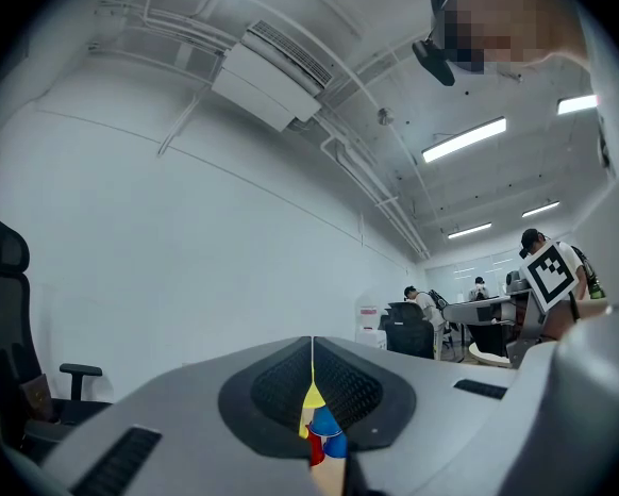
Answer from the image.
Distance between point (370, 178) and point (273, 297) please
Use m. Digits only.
1.94
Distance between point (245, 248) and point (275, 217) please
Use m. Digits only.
0.44
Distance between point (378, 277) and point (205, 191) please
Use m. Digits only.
2.67
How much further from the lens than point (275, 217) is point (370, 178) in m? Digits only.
0.57
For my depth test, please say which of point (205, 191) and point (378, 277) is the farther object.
point (378, 277)
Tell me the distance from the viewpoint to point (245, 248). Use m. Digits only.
1.18
